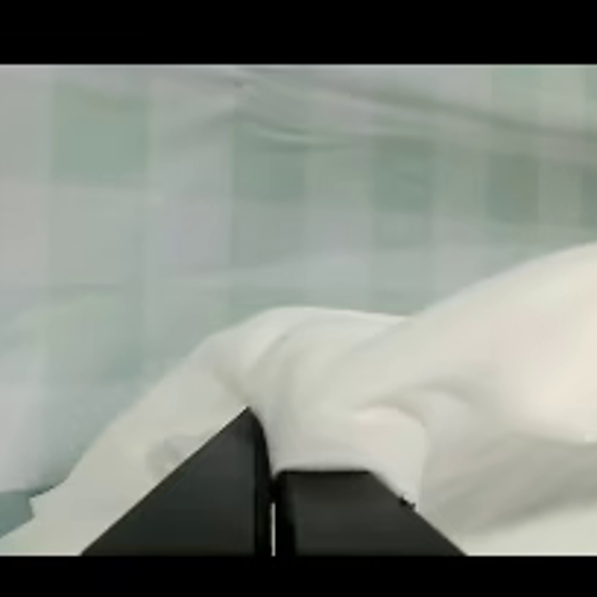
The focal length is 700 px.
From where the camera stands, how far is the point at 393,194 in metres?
0.358

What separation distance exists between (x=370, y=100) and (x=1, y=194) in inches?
7.06

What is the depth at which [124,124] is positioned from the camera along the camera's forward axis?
11.34 inches

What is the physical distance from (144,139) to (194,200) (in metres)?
0.032

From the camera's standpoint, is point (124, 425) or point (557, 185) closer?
point (124, 425)

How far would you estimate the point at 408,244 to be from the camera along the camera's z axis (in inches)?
14.32

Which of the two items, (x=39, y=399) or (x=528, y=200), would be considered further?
(x=528, y=200)

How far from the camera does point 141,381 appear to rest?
0.954 feet

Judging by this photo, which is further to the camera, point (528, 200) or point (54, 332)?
point (528, 200)

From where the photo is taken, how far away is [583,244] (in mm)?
431

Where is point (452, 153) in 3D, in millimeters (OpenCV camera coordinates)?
(81, -77, 377)

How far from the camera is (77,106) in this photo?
10.97 inches

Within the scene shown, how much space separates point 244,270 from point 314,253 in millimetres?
38

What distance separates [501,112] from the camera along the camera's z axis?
395 millimetres

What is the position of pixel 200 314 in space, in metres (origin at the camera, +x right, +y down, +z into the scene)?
(-0.043, 0.007, 0.305)

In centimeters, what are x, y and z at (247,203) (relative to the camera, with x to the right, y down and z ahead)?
(-2.3, -4.3, 31.7)

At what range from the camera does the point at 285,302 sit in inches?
12.86

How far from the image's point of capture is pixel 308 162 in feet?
1.092

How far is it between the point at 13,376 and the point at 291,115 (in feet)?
0.548

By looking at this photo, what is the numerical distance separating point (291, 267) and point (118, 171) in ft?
0.294

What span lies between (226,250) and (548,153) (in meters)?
0.215
